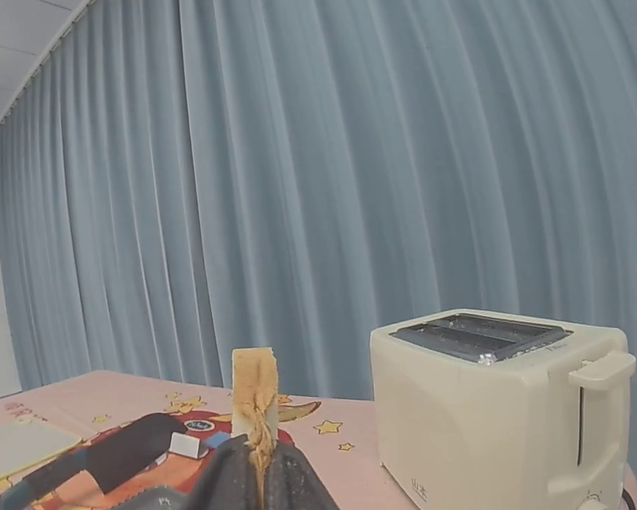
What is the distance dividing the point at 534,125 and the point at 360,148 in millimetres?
480

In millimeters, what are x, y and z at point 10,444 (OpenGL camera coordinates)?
(-505, -324, -429)

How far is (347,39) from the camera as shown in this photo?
3.447ft

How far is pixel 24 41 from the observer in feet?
6.106

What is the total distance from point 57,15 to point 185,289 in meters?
2.181

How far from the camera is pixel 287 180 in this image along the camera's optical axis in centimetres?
116.7

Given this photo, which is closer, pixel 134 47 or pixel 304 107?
pixel 304 107

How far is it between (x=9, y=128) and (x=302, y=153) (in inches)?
127.66

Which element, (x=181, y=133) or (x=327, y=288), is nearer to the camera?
(x=327, y=288)

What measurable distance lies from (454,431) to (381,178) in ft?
2.884

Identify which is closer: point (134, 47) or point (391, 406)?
point (391, 406)

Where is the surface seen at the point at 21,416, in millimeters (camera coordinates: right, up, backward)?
(-605, -343, -559)

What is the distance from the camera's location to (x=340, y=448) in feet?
1.383

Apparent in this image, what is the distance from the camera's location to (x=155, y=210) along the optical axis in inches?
59.25

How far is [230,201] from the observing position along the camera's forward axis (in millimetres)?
1323

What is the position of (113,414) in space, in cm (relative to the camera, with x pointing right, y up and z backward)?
(-38.7, -31.0, -59.0)

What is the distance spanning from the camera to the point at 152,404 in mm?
640

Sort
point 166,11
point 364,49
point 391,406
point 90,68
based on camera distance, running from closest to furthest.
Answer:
point 391,406 → point 364,49 → point 166,11 → point 90,68

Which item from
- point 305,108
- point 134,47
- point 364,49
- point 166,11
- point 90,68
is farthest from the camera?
point 90,68

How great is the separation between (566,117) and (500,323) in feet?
2.526

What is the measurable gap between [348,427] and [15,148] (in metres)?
3.517

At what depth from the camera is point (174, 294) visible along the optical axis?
1439 mm

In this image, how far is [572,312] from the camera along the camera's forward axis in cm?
84.6
